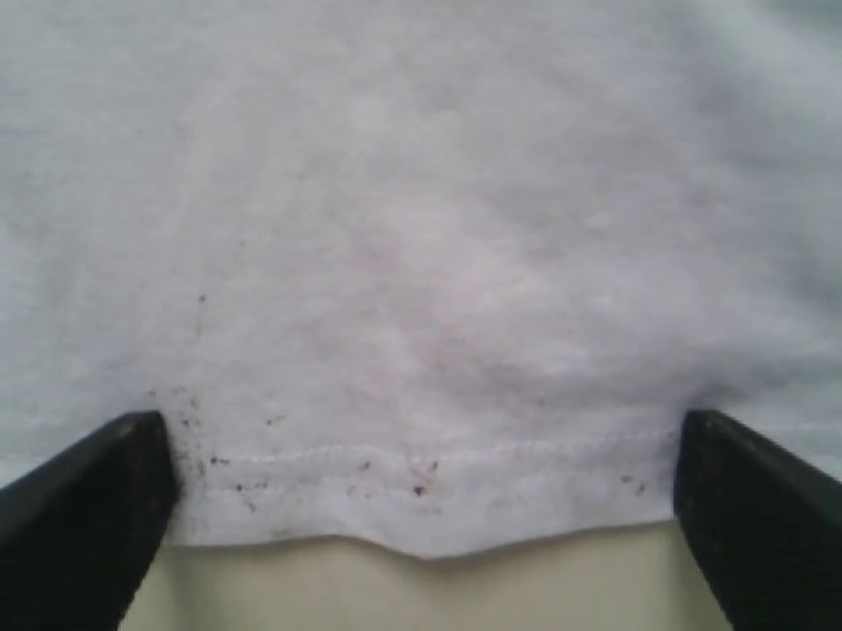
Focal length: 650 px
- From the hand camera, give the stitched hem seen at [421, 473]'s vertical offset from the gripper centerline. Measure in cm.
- down: 0.5 cm
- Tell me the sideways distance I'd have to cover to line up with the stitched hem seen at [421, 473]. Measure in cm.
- left: 0.1 cm
